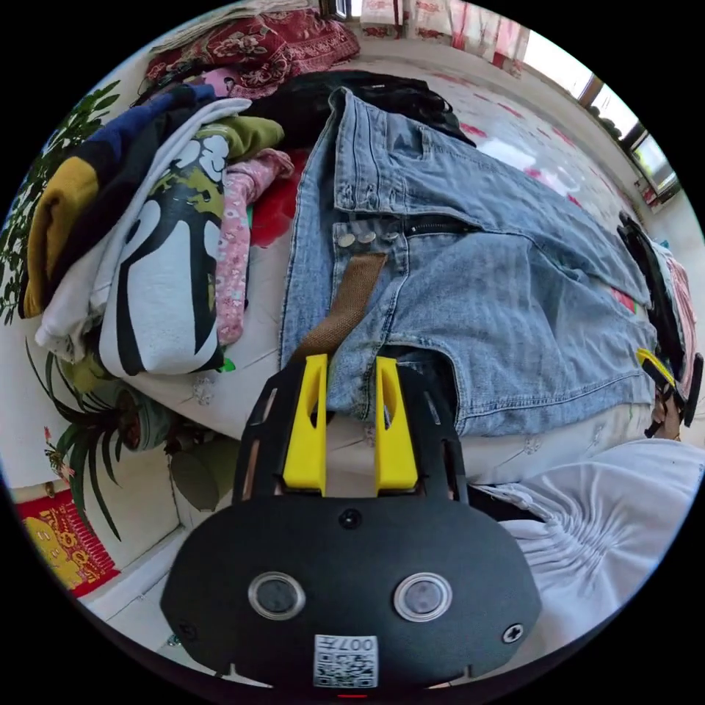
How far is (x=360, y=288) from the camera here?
0.533 feet

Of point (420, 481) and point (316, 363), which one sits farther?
point (316, 363)

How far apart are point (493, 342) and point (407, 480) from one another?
147mm

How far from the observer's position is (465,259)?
156mm

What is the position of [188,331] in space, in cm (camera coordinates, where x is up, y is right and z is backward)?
(1.8, -11.0, -10.8)

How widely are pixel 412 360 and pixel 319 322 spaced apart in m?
0.076

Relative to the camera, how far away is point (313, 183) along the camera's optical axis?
16.0cm

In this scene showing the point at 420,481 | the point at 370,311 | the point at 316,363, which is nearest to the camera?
the point at 420,481

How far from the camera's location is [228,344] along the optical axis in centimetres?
17.5

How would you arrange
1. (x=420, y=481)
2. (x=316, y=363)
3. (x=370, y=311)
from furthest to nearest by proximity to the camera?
(x=370, y=311), (x=316, y=363), (x=420, y=481)

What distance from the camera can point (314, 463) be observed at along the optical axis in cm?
6.6

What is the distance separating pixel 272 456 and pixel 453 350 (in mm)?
137

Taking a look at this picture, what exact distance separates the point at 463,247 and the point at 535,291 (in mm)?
103

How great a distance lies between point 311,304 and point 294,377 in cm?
8.5

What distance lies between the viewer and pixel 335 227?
0.578 ft

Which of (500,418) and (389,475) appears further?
(500,418)

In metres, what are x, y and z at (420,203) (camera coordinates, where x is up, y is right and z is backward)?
(0.156, 0.064, -0.167)

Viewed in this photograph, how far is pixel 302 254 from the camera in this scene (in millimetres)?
161

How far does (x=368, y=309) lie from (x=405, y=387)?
8.1cm

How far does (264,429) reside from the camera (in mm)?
76

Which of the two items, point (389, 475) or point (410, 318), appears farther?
point (410, 318)

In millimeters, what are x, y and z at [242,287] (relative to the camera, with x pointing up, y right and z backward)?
(66, -105, -166)

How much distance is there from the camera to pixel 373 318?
0.148m
